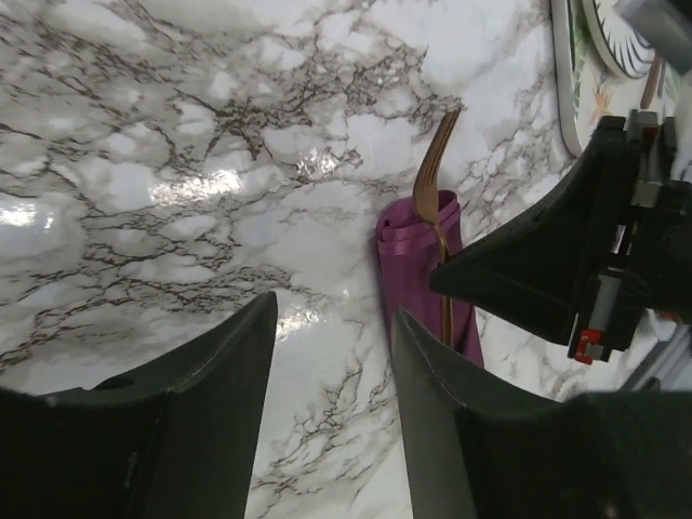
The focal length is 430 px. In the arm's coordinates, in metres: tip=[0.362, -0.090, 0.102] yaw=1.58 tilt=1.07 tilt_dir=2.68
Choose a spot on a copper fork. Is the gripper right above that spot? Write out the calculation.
Copper fork: pixel (426, 200)
Where the gripper would land: (230, 304)
Offset right in the image ≈ 0.088 m
Offset up in the image ≈ 0.055 m
Image right, in the arm's axes = (cos(yaw), sin(yaw)) = (cos(1.58), sin(1.58)) = (-0.009, 1.000)
Image up, in the arm's axes = (-sin(yaw), cos(yaw)) = (-1.000, -0.009)
Move = offset right * image right + offset up * image up = 0.088 * (-0.009, 1.000) + 0.055 * (-1.000, -0.009) = (-0.056, 0.088) m
Target = tip + move = (0.362, -0.090) + (-0.056, 0.088) = (0.306, -0.002) m
Length of the move = sqrt((-0.056)^2 + 0.088^2) = 0.104 m
Lined up (within 0.02 m)? 0.104 >= 0.02, so no
